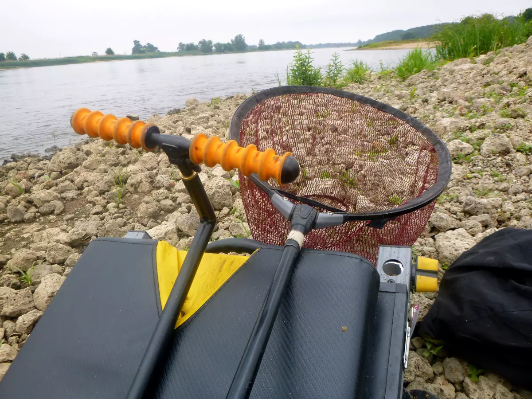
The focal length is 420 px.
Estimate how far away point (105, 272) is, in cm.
67.0
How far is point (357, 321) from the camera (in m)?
0.54
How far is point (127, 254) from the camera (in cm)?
68.3
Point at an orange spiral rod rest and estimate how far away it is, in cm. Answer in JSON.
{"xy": [237, 157], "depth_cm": 50.9}
